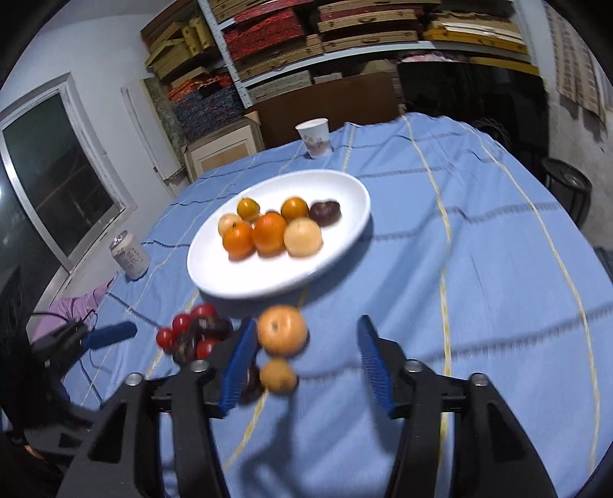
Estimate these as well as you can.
- closer to viewer the pale orange fruit at (282, 330) vs the spot at (449, 104): the pale orange fruit at (282, 330)
- the spot at (356, 102) ↔ the small brown fruit at (278, 375) distance: 1.36 meters
- the pale orange fruit at (282, 330) to the spot at (382, 416) dist: 0.10 meters
- the small brown fruit at (278, 375) depth estimate: 0.16 meters
